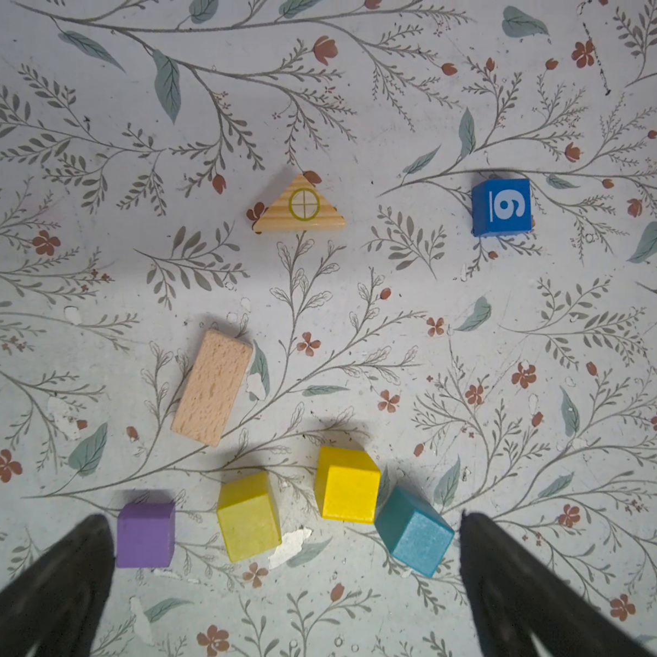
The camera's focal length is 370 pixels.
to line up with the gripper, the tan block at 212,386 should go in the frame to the right.
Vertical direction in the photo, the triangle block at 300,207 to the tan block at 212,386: down.
